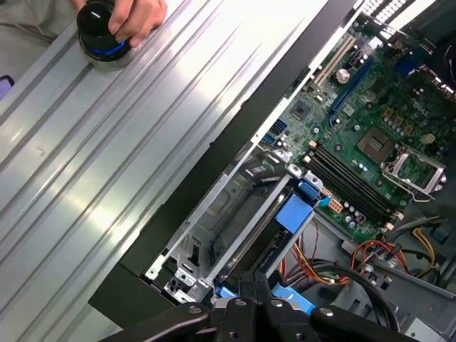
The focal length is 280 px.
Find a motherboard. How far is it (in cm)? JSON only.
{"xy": [363, 142], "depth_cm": 38.1}
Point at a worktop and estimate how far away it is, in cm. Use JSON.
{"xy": [107, 142], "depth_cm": 37.2}
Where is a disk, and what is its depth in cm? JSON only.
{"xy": [288, 214], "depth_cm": 22.8}
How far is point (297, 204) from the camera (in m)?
0.228
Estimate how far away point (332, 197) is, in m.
0.374
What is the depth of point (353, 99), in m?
0.386
